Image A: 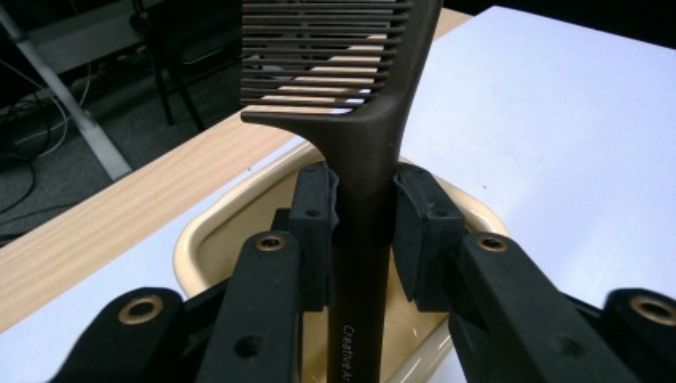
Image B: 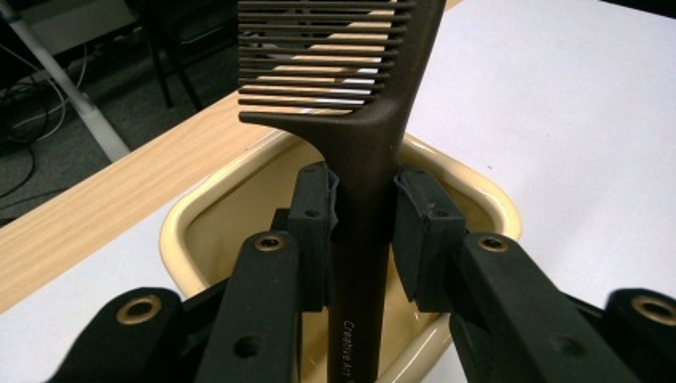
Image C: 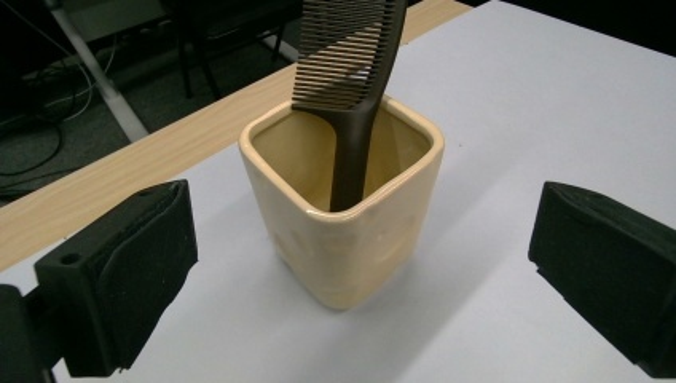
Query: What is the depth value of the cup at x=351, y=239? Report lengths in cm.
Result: 15.3
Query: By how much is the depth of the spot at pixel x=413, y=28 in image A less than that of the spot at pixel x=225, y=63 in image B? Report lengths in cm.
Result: 137.0
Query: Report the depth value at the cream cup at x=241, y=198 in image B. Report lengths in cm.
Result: 11.8
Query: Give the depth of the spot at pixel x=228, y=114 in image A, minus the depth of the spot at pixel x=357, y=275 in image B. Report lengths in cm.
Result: 123.5
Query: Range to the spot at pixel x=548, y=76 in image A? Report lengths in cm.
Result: 34.1
